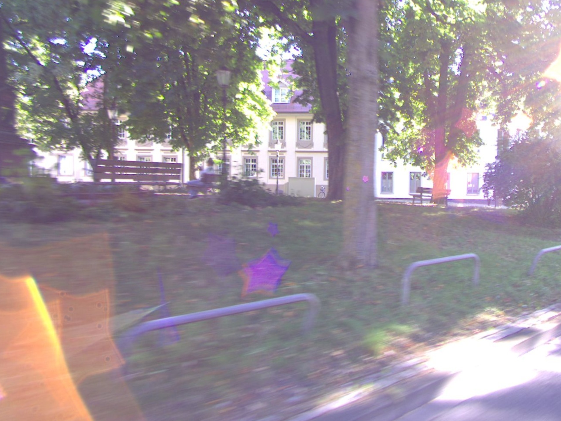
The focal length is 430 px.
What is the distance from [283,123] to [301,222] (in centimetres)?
3219

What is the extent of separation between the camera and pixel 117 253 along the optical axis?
17.9ft

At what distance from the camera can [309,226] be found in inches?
331

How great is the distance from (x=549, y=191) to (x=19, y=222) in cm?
1442

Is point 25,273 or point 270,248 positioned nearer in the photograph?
point 25,273

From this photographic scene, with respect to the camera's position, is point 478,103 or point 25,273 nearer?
point 25,273

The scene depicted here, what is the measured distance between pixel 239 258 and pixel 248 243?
645 millimetres

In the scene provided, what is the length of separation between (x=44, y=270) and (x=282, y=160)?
117 feet

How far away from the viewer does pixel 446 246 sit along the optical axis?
8197mm

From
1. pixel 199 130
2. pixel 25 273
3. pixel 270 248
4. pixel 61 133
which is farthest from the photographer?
pixel 199 130

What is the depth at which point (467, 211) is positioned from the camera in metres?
14.9

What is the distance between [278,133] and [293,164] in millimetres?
3228

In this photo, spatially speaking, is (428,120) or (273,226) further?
(428,120)

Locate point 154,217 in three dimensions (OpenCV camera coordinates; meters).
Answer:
(-2.00, 0.11, 7.23)

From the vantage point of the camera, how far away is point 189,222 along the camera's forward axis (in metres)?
7.09

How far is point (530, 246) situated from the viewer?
348 inches

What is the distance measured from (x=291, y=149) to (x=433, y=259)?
3328 cm

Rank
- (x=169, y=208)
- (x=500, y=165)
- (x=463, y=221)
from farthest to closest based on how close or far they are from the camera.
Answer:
(x=500, y=165) → (x=463, y=221) → (x=169, y=208)

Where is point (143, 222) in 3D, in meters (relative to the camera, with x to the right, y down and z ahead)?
(-2.04, 0.17, 6.79)

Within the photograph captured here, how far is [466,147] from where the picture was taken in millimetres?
23200

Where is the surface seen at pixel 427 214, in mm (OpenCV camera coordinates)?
(4668, 128, 13322)

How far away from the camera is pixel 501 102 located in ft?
76.6

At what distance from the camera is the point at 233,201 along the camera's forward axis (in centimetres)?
968
